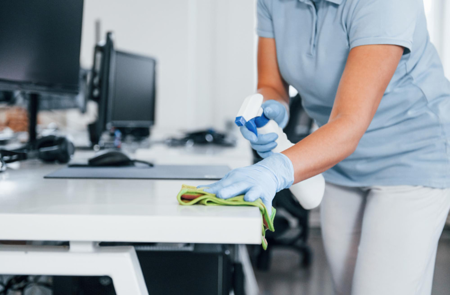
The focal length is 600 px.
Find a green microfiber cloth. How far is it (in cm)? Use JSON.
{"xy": [214, 200], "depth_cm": 106.0}
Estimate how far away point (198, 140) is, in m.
2.550
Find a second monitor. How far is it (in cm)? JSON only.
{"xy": [131, 91], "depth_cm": 268.9}
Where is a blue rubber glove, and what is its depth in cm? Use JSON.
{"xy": [256, 180], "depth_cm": 111.8}
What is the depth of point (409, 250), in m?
1.425
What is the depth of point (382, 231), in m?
1.451
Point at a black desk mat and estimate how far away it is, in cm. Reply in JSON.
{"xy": [144, 172], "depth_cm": 143.2}
